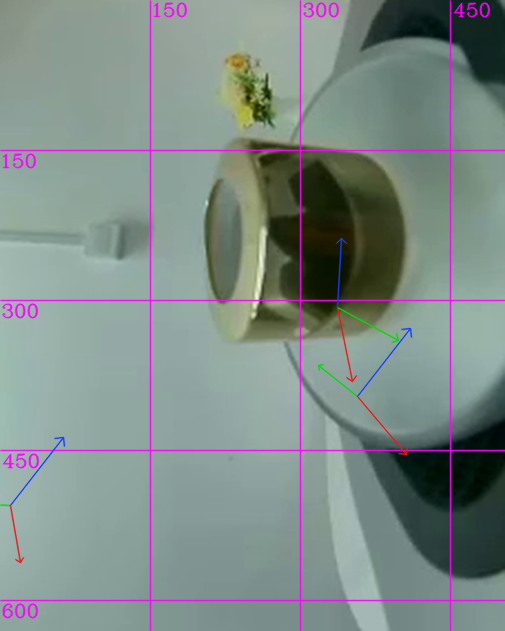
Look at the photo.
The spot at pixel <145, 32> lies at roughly 0.799 metres from the camera.
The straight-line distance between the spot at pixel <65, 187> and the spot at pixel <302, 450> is 0.922 metres.
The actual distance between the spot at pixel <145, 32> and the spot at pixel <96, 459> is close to 1.282 metres.
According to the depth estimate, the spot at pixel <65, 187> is 0.753 metres from the camera.
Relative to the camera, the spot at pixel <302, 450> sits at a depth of 0.842 metres.
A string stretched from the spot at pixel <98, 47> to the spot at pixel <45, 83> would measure 0.214 metres.
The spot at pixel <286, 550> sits 0.831 metres from the camera.
